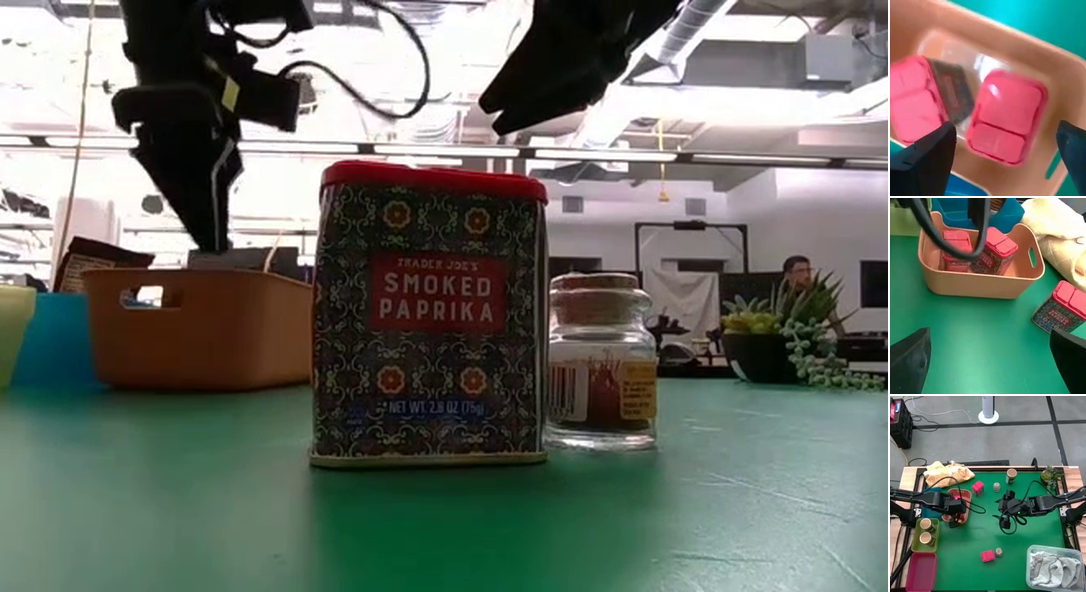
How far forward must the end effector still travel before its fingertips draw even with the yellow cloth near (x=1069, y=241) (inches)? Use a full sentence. The along-axis distance from the fingertips to the yellow cloth near (x=1069, y=241) works out to 14.2 inches.
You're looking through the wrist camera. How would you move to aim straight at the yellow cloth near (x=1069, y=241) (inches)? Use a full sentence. Getting the TCP in line with the yellow cloth near (x=1069, y=241) takes 7.9 inches to the right and 1.2 inches up.
